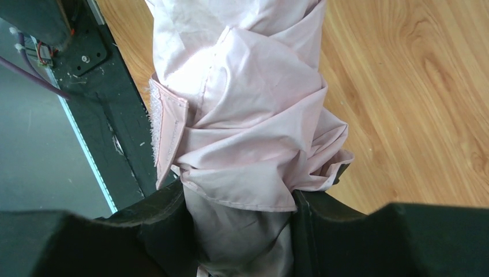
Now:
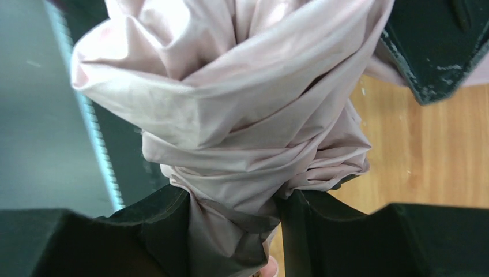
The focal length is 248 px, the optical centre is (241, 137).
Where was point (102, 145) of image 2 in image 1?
[110, 194]
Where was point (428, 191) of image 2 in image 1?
[397, 163]
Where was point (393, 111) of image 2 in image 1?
[332, 99]
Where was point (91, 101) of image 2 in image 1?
[96, 161]
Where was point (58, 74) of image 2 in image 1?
[71, 146]
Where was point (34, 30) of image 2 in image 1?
[52, 119]
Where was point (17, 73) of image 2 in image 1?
[44, 154]
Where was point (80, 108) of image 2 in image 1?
[89, 168]
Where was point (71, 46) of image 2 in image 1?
[76, 123]
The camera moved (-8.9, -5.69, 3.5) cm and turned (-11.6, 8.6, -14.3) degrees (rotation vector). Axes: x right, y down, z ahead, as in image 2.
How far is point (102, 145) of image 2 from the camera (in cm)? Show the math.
Match in image 1: (110, 194)
Lens distortion: small
With the camera's turn undone = (110, 194) rotated by (11.6, -8.6, 14.3) degrees = (55, 105)
Shift in x = 55 - 102 = -47 px
Pixels from centre = 55 - 241 = -186 px
Depth = (focal length * move right - pixels from centre * move ahead) / shift = (248 * (-8.9) - (-186) * 3.5) / (-47) = (-2207.2 - (-651)) / (-47) = -1556.2 / (-47) = 33.1 cm
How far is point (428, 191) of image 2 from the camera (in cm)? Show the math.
Match in image 1: (397, 163)
Lens distortion: small
With the camera's turn undone = (397, 163) rotated by (11.6, -8.6, 14.3) degrees = (344, 143)
Shift in x = 344 - 428 = -84 px
Pixels from centre = 344 - 241 = 103 px
Depth = (focal length * move right - pixels from centre * move ahead) / shift = (248 * (-8.9) - 103 * 3.5) / (-84) = (-2207.2 - 360.5) / (-84) = -2567.7 / (-84) = 30.6 cm
